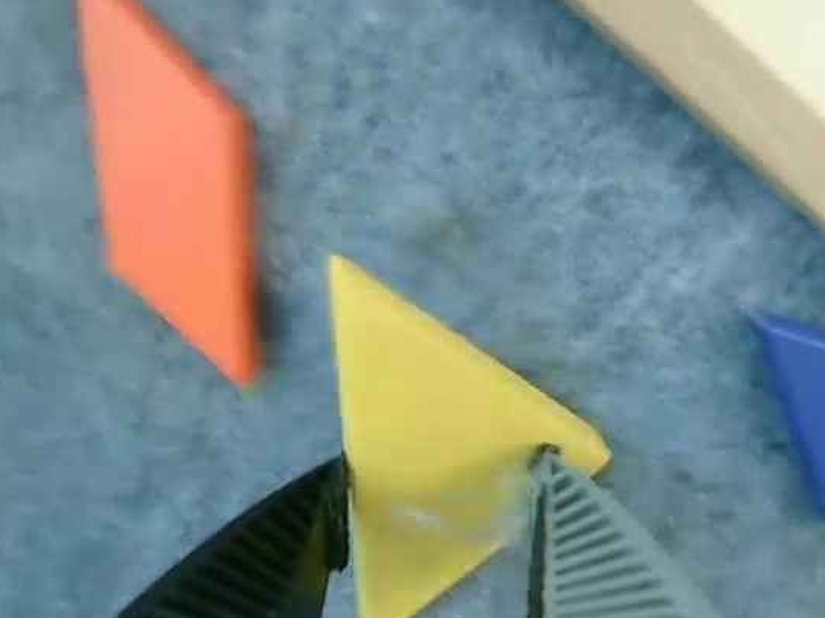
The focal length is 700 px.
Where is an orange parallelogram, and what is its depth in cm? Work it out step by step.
Pixel: (174, 228)
Endpoints: (100, 198), (254, 179)
Apparent span = √((254 - 100)² + (198 - 179)²) = 155 px
True span ≈ 2.8 cm
Distance = focal length × true span / apparent span = 700 × 2.8 / 155 = 12.6 cm
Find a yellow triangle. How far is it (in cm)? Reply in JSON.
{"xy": [431, 431], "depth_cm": 12.7}
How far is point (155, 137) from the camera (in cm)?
11.8
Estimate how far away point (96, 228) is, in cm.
13.5
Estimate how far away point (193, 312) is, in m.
0.129
